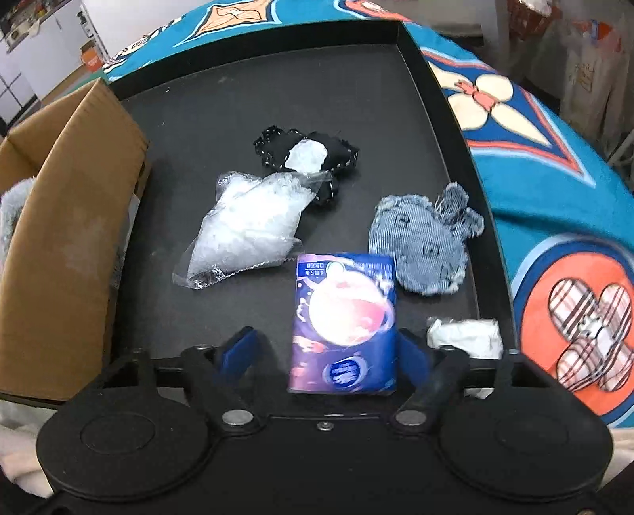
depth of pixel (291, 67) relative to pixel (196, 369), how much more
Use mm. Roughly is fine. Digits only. 158
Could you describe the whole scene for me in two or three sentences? A black tray sits on a bright blue patterned cloth and holds a purple and blue packet, a clear plastic bag with something white inside, a blue denim-like animal-shaped item, a black and white item and a small white packet. An open cardboard box stands to the left of the tray. The black gripper reaches in from the bottom of the view.
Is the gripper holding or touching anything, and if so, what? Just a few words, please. It seems to be at the purple and blue packet, between its jaws.
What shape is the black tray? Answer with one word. Rectangular
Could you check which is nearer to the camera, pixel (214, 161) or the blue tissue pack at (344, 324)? blue tissue pack at (344, 324)
